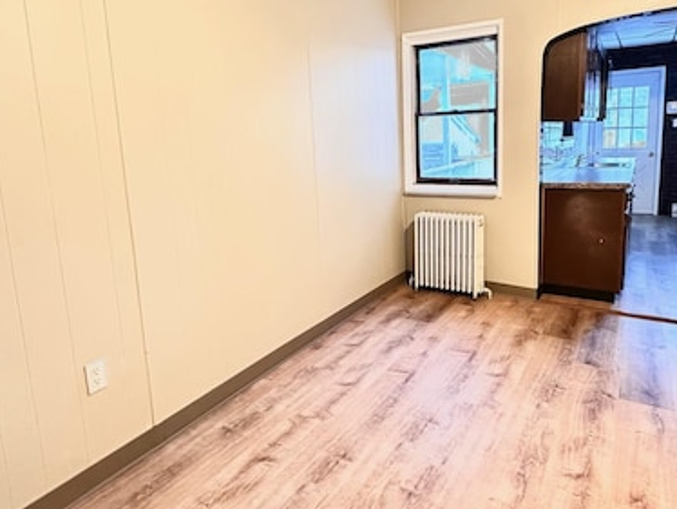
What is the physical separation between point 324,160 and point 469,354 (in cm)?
154

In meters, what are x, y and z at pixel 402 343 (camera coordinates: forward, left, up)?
(3.08, -0.44, -0.56)

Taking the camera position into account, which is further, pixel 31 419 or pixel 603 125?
pixel 603 125

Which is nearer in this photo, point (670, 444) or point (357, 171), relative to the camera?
point (670, 444)

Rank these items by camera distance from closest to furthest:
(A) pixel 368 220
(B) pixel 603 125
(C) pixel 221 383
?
(C) pixel 221 383 < (A) pixel 368 220 < (B) pixel 603 125

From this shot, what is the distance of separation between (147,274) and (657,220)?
6.96m

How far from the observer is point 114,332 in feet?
6.56

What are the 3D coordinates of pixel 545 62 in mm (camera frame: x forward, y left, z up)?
(3251, -1586, 1471)

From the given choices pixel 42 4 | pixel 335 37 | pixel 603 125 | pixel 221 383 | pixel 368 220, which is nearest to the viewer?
pixel 42 4

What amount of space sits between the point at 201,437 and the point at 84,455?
1.59 ft

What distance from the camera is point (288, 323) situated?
2936mm

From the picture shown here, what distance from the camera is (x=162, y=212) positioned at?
6.89 ft

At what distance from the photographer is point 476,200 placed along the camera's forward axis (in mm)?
3745

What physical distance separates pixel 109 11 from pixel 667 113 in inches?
290

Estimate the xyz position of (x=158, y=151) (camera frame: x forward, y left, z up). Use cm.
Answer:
(203, 78, 47)

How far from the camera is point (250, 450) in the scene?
7.17 feet

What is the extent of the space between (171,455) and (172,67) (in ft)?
5.63

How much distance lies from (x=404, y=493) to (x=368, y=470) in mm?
191

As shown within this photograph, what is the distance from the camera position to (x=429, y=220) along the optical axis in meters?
3.79

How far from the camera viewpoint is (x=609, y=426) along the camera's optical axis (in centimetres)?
213

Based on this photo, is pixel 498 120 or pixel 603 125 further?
pixel 603 125

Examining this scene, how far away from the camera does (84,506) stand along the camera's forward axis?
6.41 feet

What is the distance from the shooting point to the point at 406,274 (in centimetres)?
426
